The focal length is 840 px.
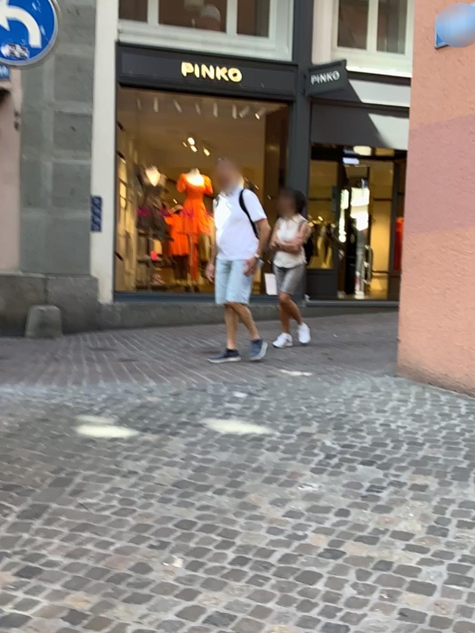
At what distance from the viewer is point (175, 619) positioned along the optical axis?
8.89ft

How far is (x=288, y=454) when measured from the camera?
4.37 m

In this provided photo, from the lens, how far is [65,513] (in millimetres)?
3622

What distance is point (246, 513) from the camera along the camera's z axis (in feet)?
11.8

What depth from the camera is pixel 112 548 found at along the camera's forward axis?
3262 millimetres

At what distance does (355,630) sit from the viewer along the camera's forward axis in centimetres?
261

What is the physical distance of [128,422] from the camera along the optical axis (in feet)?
16.2

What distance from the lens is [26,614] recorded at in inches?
108

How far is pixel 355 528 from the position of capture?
3.42 meters

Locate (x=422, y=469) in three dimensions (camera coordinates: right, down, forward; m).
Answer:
(0.90, 0.75, 4.09)
